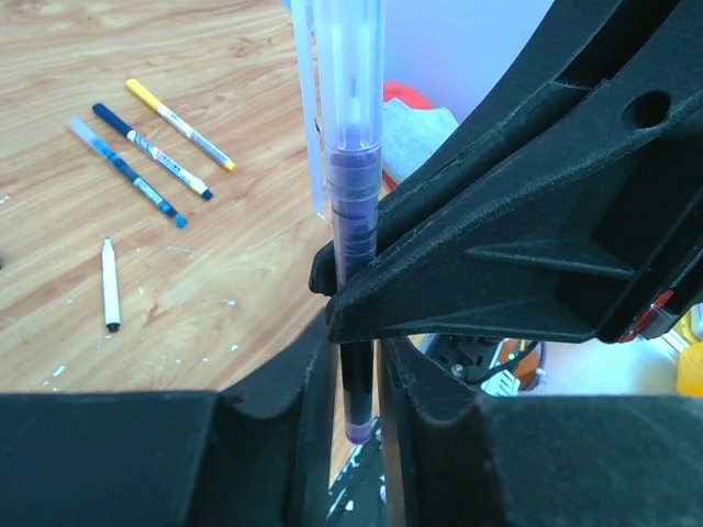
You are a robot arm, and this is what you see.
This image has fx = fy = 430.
The white pen at x=111, y=296 left of the gripper? Format: JSON
Answer:
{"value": true}
How far should the end effector advance along its axis to be level with the white pen at x=111, y=296, in centimetres? Format: JSON
Answer:
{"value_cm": 11.1}
